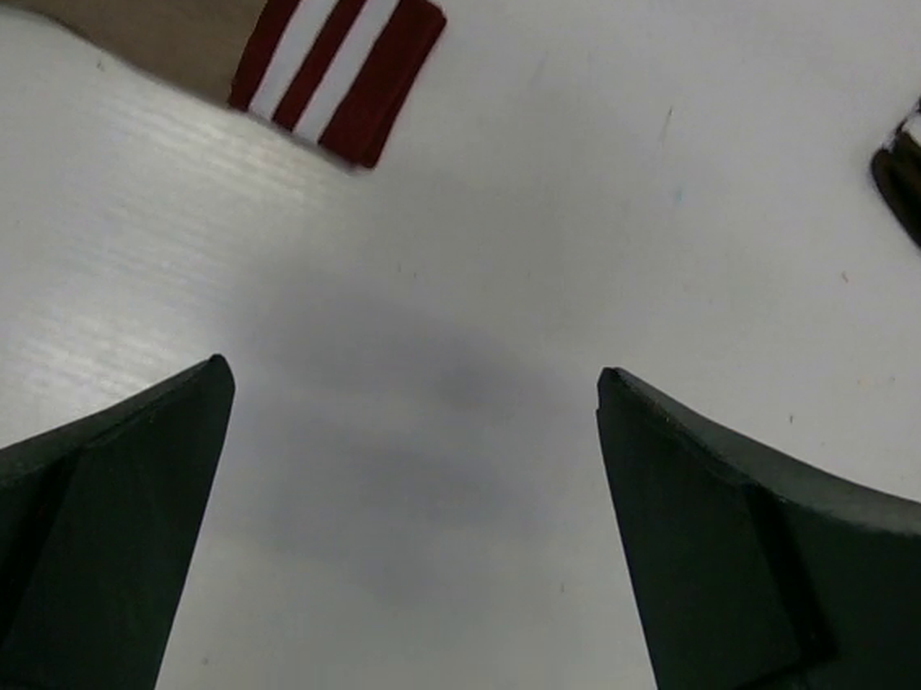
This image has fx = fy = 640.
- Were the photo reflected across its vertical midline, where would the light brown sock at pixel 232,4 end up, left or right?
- right
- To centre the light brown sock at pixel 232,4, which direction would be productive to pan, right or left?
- left
